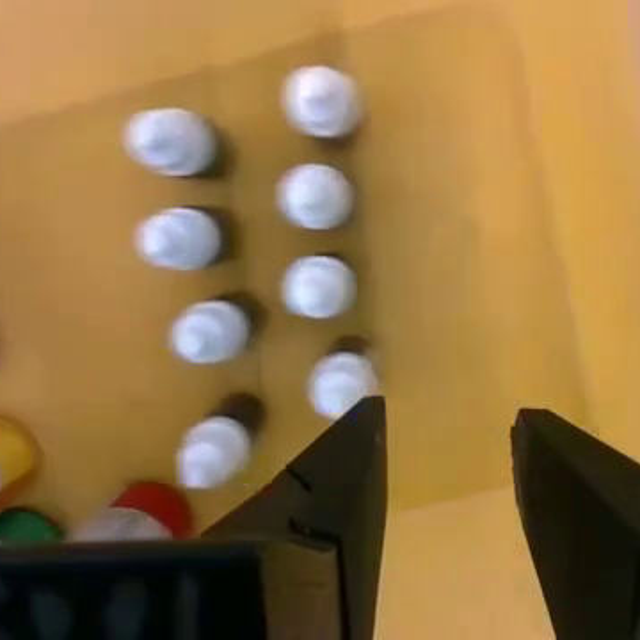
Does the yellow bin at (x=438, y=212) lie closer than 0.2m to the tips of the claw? yes
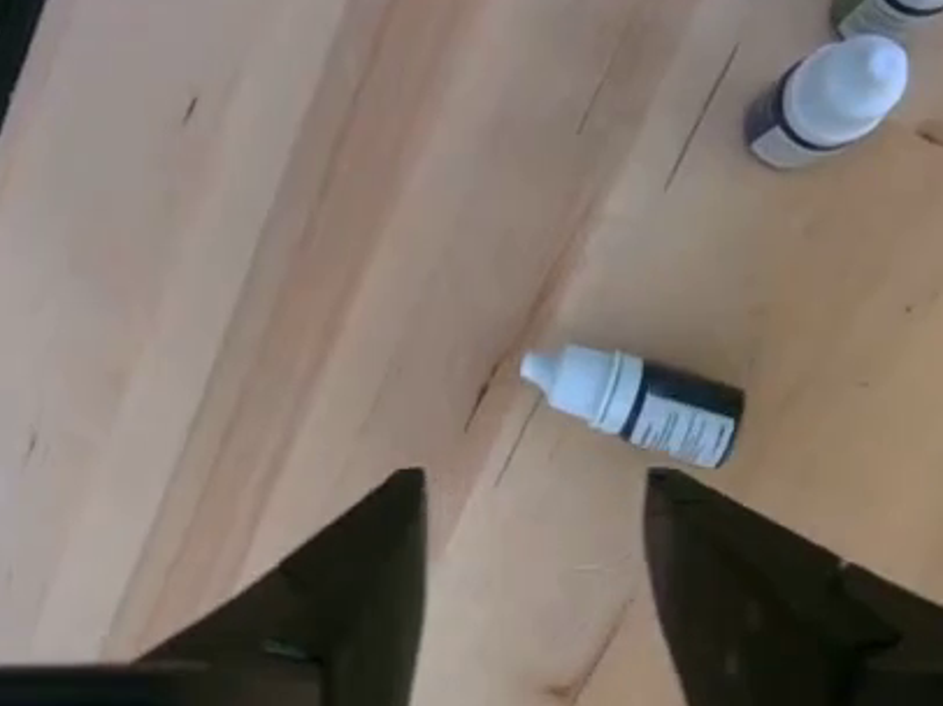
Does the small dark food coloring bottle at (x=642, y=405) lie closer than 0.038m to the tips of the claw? no
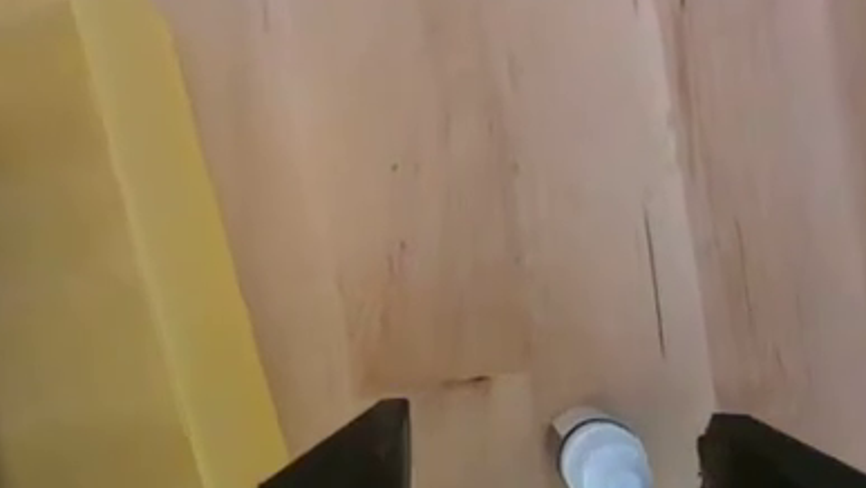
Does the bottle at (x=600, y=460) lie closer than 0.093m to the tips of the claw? yes
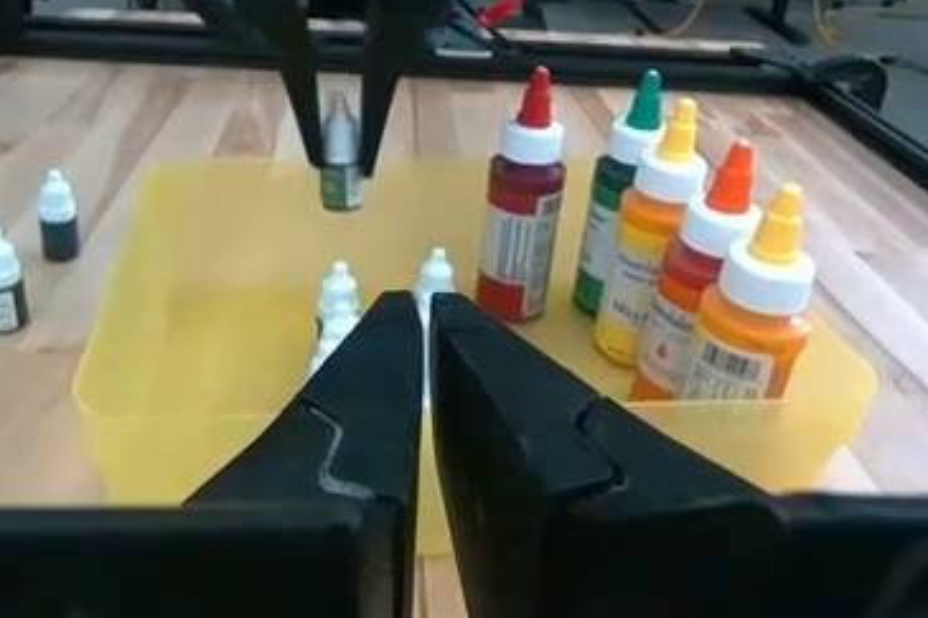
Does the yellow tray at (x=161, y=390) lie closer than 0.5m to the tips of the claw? yes
